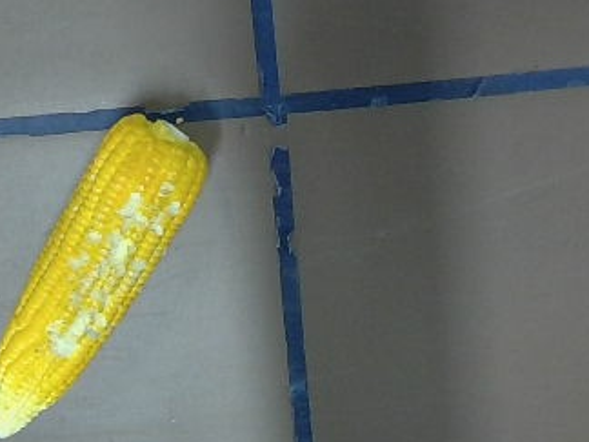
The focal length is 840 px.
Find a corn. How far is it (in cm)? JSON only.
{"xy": [137, 191], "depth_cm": 37.8}
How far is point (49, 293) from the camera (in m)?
0.393
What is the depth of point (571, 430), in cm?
48.0
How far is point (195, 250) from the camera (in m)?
0.436
